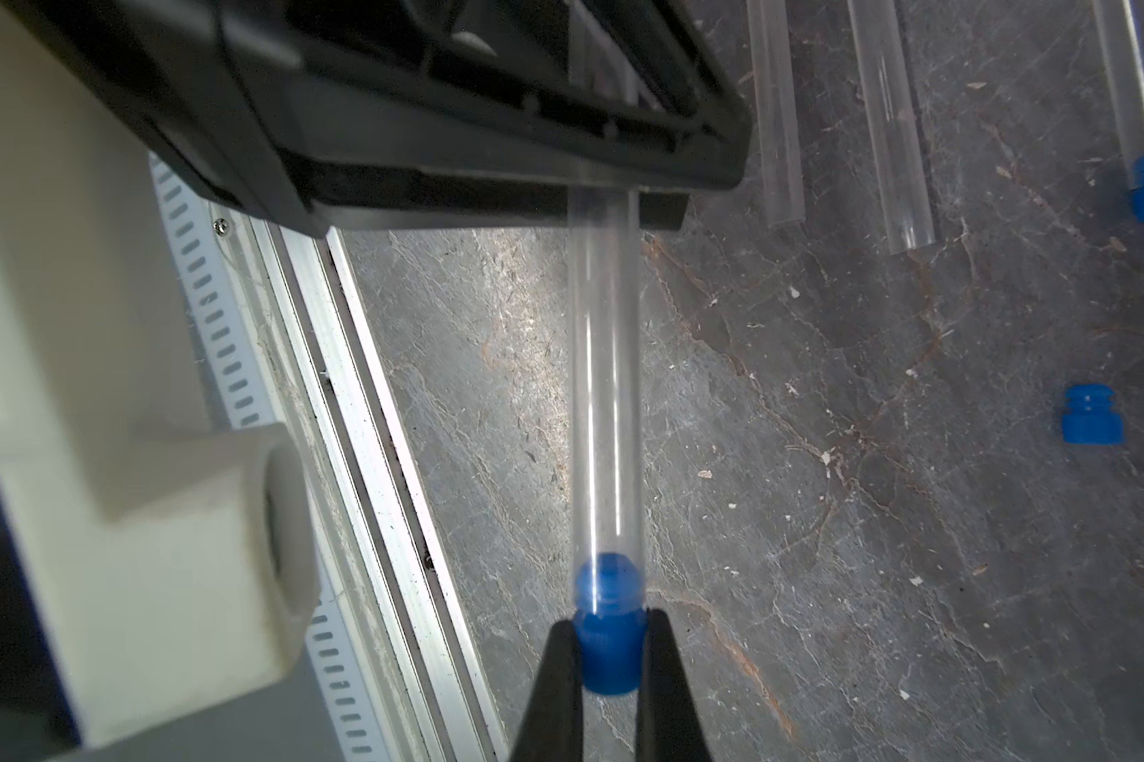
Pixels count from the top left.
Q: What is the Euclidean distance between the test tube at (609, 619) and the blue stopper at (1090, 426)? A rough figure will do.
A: 20 centimeters
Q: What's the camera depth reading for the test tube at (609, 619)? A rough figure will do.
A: 9 centimeters
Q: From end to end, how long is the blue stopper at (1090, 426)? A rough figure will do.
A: 2 centimeters
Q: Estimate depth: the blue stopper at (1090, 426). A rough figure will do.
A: 17 centimeters
